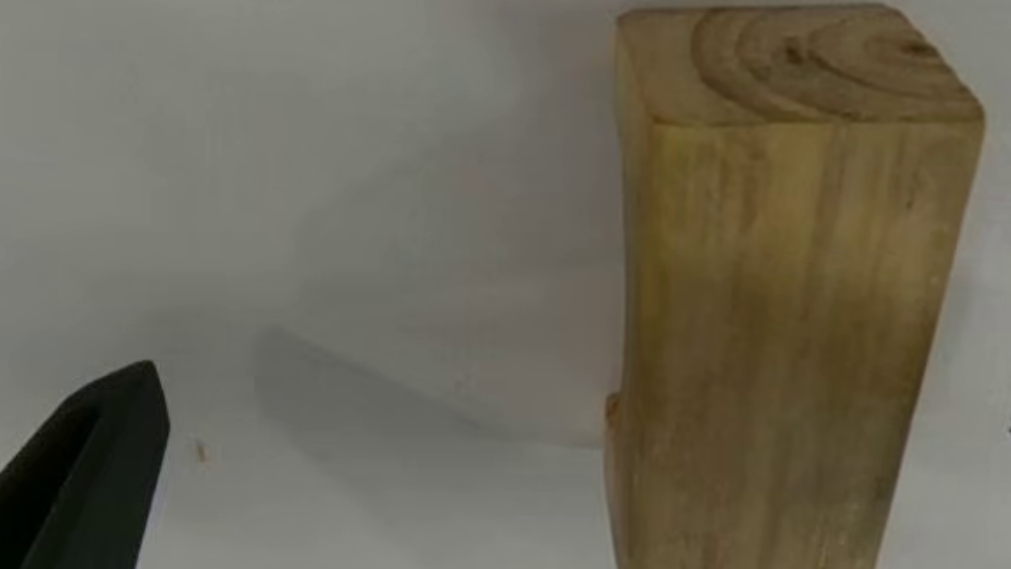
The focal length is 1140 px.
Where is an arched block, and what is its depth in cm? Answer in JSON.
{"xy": [781, 309], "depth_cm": 10.7}
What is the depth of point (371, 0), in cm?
11.6
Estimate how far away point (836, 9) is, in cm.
11.8
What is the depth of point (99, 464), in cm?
10.4
